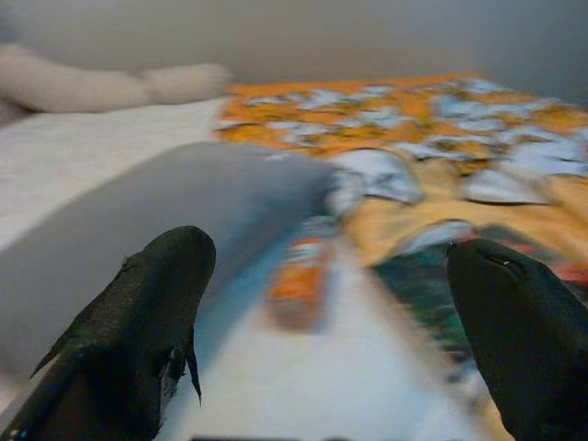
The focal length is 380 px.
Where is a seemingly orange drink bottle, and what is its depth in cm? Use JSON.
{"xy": [295, 294], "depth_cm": 37.2}
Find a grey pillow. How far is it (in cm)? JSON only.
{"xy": [245, 193], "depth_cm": 41.9}
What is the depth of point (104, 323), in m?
0.06
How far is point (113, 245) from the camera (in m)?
0.33
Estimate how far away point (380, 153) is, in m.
0.56
